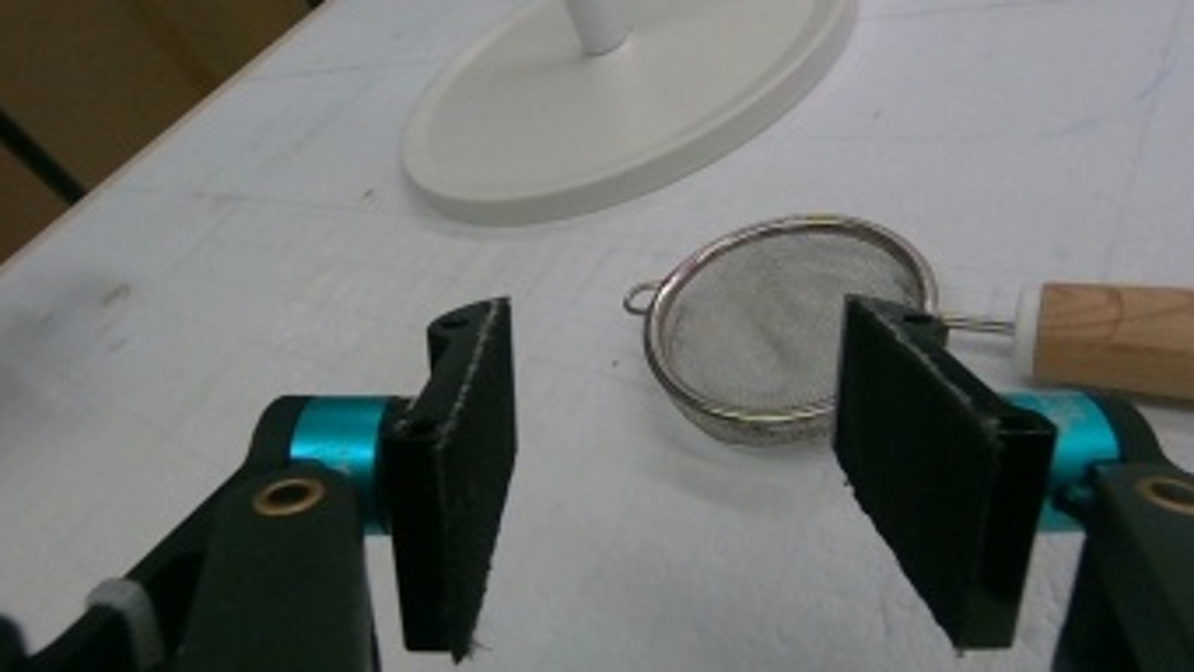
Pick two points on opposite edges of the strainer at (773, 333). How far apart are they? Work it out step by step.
True span ~ 6.9 cm
Edge pixels: (673, 393), (914, 251)
Span in pixels = sqrt((914 - 673)**2 + (393 - 251)**2) = 280 px
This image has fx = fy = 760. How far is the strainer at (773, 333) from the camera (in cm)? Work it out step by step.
Distance = focal length * true span / span in pixels = 760 * 6.9 / 280 = 18.7 cm
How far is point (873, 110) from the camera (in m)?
0.245
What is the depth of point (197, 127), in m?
0.553
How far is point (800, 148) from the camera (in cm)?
24.8
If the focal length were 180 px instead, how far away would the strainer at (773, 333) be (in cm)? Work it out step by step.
Distance = focal length * true span / span in pixels = 180 * 6.9 / 280 = 4.4 cm
